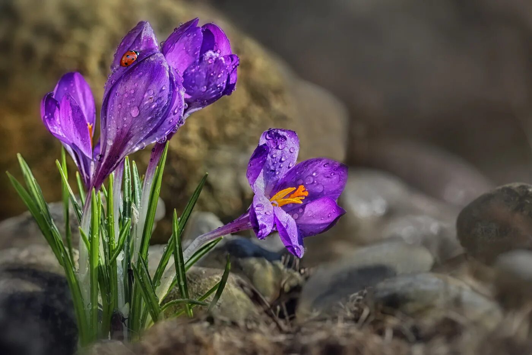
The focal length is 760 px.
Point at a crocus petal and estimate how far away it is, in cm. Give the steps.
Pixel: (132, 111)
Opposite edges: (97, 186), (161, 54)
Size in pixels = √((161 - 97)² + (186 - 54)²) = 147 px
Physical size ≈ 4.5 cm
Depth = focal length · physical size / size in pixels = 760 · 4.5 / 147 = 23.3 cm
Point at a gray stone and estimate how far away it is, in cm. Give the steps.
Pixel: (359, 275)
Opposite edges: (298, 303), (424, 248)
Size in pixels = √((424 - 298)² + (303 - 248)²) = 137 px
Physical size ≈ 6.1 cm
Depth = focal length · physical size / size in pixels = 760 · 6.1 / 137 = 33.8 cm
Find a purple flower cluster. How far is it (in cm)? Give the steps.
Pixel: (140, 95)
Opposite edges: (63, 143), (227, 41)
Size in pixels = √((227 - 63)² + (143 - 41)²) = 193 px
Physical size ≈ 6.3 cm
Depth = focal length · physical size / size in pixels = 760 · 6.3 / 193 = 24.8 cm
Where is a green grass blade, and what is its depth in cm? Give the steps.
Pixel: (94, 263)
Opposite edges: (94, 190), (94, 339)
Size in pixels = 339 - 190 = 149 px
Physical size ≈ 4.9 cm
Depth = focal length · physical size / size in pixels = 760 · 4.9 / 149 = 25.0 cm
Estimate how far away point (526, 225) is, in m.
0.351
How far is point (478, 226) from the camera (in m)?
0.366
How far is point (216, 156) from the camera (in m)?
0.502
